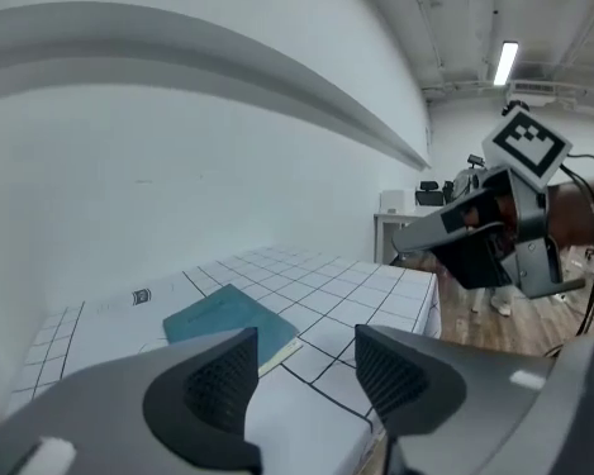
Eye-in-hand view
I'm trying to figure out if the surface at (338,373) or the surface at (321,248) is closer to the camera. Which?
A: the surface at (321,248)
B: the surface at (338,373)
B
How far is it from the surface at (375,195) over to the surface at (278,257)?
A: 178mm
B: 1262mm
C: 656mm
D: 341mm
B
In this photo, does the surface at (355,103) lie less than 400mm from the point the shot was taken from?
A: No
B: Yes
A
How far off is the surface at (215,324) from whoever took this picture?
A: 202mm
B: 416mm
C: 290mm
C
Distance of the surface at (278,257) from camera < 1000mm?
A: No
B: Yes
B
